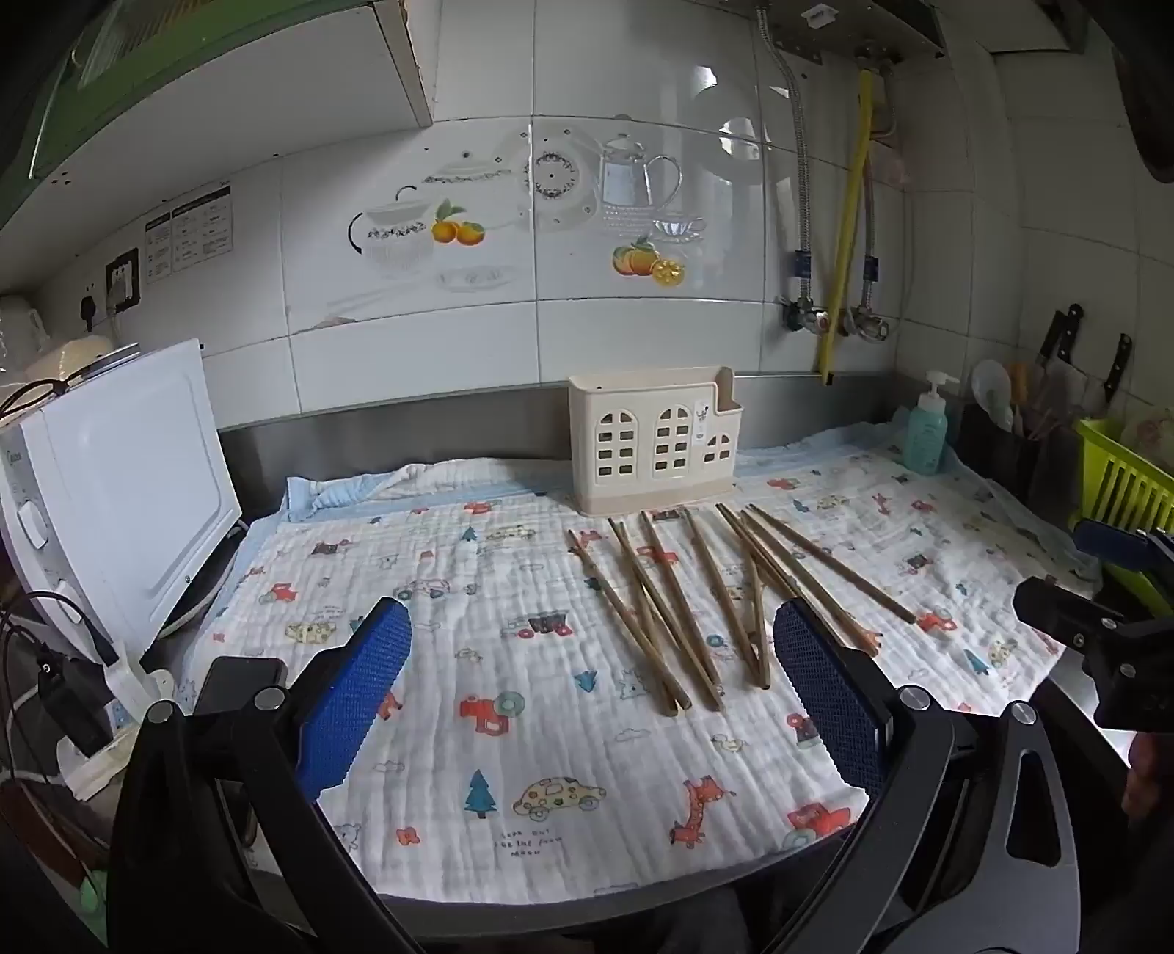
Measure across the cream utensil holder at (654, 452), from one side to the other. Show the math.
True span ≈ 15.3 cm
Opposite edges: (652, 372), (661, 507)
Apparent span = sqrt((661 - 652)^2 + (507 - 372)^2) = 135 px
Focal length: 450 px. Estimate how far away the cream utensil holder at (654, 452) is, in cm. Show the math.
Distance from the camera = focal length * true span / apparent span = 450 * 15.3 / 135 = 51.0 cm
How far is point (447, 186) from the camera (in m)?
0.45
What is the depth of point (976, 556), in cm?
37.0
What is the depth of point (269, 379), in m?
0.48
